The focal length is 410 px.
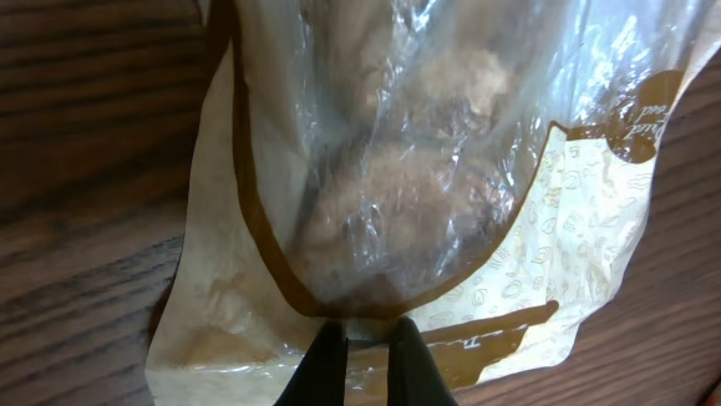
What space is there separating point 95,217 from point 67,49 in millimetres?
38

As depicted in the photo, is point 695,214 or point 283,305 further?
point 695,214

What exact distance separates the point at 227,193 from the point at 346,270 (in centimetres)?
3.5

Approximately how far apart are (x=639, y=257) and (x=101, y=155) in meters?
0.194

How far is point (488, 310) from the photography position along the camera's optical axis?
118 mm

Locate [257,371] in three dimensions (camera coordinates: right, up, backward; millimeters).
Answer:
(-29, -47, -111)

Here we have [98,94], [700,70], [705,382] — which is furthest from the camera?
[705,382]

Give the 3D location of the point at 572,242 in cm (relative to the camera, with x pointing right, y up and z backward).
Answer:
(6.3, -1.2, -12.2)

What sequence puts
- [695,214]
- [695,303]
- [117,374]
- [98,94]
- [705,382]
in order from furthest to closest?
[705,382] → [695,303] → [695,214] → [117,374] → [98,94]

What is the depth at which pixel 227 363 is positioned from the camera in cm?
10.8

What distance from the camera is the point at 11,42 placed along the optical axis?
7.8 cm

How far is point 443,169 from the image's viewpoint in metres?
0.101

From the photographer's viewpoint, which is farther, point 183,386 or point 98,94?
point 183,386

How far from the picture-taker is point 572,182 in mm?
116

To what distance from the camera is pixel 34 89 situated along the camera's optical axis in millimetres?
81

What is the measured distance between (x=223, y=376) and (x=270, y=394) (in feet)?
0.051

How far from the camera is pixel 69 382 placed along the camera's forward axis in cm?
10.6

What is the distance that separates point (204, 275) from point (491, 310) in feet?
0.263

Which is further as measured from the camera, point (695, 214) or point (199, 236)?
point (695, 214)

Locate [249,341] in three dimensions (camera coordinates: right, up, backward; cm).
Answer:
(-3.0, -3.7, -10.8)

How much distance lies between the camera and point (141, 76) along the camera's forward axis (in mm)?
87

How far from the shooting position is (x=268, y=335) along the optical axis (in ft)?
0.353

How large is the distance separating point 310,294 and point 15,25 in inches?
3.34
